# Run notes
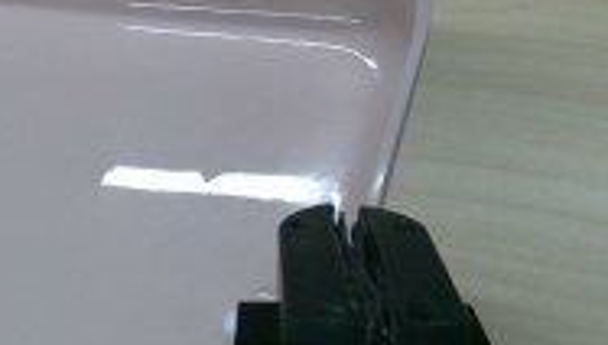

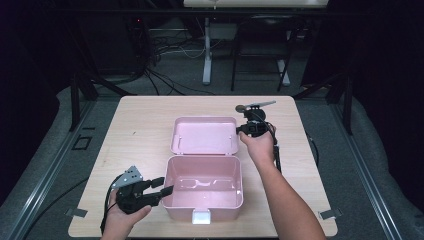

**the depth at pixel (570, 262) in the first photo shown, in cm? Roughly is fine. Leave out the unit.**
22

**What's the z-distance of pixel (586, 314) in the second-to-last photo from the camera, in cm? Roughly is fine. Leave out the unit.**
21

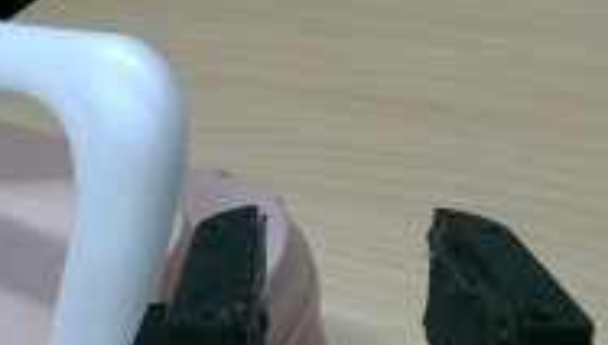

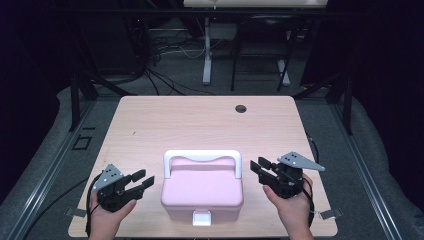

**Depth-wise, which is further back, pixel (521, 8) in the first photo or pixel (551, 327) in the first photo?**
pixel (521, 8) in the first photo

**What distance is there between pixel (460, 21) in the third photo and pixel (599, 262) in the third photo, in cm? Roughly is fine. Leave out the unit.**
24

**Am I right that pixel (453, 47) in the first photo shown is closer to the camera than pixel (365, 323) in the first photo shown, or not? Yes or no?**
No

